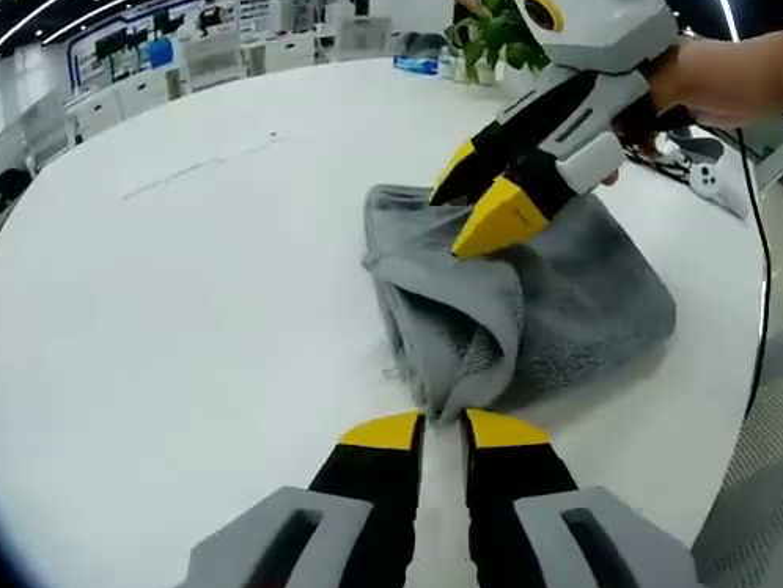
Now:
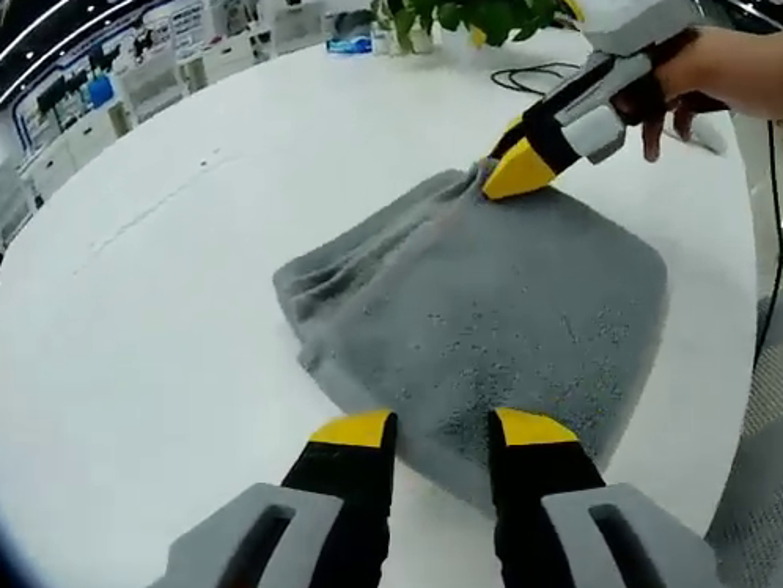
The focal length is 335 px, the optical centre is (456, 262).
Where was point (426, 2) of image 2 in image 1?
[497, 38]
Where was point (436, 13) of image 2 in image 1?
[504, 50]
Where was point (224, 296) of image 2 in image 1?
[272, 251]
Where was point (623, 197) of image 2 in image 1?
[649, 245]
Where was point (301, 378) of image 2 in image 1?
[337, 335]
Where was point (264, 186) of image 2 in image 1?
[325, 169]
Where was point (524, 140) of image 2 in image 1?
moved
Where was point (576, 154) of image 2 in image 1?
moved
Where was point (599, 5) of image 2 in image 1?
moved
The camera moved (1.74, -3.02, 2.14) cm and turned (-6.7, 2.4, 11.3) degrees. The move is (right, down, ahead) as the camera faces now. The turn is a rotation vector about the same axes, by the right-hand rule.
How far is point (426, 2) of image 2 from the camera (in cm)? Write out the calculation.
Match in image 1: (497, 38)
Lens distortion: too large to triangulate
Depth by eye ≈ 46.8 cm
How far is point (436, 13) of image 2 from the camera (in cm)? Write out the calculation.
Match in image 1: (504, 50)
Lens distortion: too large to triangulate
Depth by eye ≈ 48.1 cm
